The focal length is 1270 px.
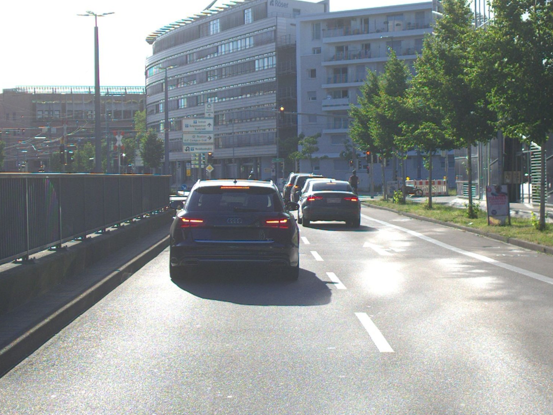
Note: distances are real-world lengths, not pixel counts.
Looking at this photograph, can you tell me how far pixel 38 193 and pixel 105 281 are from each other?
1.31 meters

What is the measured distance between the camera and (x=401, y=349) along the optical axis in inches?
411

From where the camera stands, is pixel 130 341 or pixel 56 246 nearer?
pixel 130 341

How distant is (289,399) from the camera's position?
26.9 ft

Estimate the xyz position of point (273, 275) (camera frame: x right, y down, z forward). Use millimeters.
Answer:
(-38, 920, 17310)

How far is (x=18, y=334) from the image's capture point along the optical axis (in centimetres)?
1003

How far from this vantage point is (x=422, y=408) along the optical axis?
810 centimetres

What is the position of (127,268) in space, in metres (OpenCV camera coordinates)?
(-2.02, 0.81, 17.13)

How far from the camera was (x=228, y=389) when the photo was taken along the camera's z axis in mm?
8506

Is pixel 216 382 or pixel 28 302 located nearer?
pixel 216 382

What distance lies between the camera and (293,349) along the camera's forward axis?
10.4 metres

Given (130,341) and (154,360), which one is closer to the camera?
(154,360)

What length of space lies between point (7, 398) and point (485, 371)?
3.58 metres

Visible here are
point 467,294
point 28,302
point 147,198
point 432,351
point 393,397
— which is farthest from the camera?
point 147,198

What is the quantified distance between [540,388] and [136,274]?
922 centimetres

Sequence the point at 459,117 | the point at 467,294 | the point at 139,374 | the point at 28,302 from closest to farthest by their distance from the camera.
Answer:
1. the point at 139,374
2. the point at 28,302
3. the point at 467,294
4. the point at 459,117

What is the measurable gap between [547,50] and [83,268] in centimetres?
1718

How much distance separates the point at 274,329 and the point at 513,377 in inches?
114

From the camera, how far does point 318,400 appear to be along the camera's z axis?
27.0 ft

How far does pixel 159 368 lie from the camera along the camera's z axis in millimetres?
9357

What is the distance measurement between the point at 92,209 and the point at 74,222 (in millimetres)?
1806

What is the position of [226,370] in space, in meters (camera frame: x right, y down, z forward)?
(-0.37, 1.19, 9.31)

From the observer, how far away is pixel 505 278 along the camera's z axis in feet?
56.1
